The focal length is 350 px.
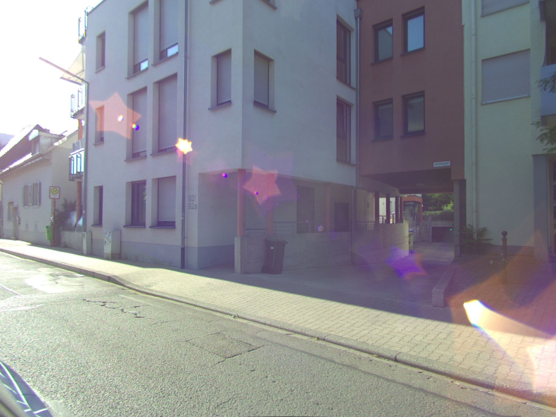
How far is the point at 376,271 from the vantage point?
1393 centimetres

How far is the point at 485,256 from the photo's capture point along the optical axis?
34.4 ft

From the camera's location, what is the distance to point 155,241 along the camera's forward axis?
442 inches

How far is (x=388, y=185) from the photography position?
14545mm

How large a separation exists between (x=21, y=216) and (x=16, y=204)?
69.7 inches

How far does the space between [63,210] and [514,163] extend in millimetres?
20463

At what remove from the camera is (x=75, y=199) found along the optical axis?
16755 mm

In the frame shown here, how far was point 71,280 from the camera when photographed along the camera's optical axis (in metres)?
10.8

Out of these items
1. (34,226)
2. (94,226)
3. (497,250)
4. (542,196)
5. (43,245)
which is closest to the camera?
(542,196)

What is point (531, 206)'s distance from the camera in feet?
32.4

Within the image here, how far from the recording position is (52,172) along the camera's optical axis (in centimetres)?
1886

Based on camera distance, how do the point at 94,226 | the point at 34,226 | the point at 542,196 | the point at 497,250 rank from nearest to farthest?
the point at 542,196 → the point at 497,250 → the point at 94,226 → the point at 34,226

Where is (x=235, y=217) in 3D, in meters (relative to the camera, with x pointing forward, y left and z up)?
(11.00, 1.33, -0.28)

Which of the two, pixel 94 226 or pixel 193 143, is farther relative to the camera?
pixel 94 226

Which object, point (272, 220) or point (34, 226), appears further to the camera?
point (34, 226)

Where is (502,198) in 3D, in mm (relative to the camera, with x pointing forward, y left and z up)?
(10329, -6813, 300)

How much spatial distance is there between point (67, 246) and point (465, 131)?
1826 cm

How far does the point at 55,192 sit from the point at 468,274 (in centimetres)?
1983

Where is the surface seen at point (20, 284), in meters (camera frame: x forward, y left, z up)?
(9.64, 6.99, -1.99)

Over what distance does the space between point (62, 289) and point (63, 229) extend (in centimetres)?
1080

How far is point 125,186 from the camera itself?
41.3 feet

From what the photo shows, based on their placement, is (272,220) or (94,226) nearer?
(272,220)

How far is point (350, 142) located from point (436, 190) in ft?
18.8
